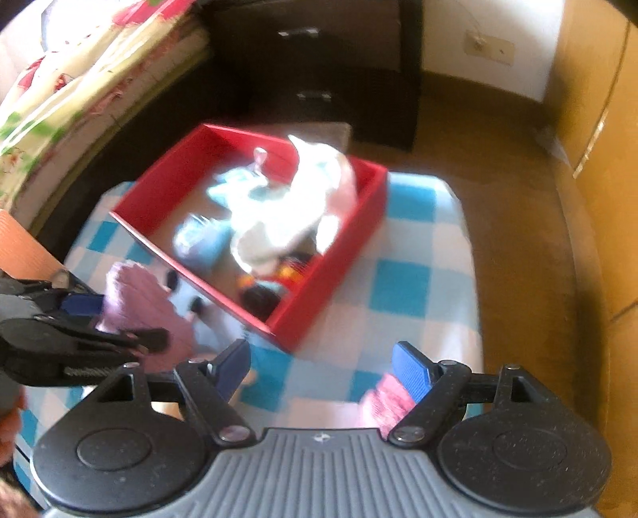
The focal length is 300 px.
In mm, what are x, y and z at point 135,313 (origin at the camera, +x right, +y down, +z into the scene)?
(-143, 28, 195)

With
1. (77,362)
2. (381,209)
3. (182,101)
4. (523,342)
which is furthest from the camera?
(182,101)

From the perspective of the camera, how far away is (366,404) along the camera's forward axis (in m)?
0.201

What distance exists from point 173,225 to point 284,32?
0.524 meters

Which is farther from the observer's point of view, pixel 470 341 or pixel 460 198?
pixel 460 198

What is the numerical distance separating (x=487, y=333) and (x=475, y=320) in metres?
0.304

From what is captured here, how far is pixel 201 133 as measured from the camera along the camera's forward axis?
358mm

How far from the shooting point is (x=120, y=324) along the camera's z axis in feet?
0.603

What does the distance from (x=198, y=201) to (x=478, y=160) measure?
28.67 inches

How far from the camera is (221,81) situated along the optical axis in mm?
677

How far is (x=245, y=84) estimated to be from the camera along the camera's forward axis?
0.676 meters

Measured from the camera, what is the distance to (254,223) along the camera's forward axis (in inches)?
11.27

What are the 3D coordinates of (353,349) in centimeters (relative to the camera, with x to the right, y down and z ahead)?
(2.7, 6.4, 25.5)

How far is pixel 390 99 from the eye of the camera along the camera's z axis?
0.607 meters

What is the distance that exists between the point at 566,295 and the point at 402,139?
1.850 ft

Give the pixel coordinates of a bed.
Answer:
[80, 80]

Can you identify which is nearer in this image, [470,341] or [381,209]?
[470,341]

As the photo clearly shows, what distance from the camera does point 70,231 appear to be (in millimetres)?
402

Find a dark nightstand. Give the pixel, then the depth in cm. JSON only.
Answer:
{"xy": [319, 72], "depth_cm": 59.3}
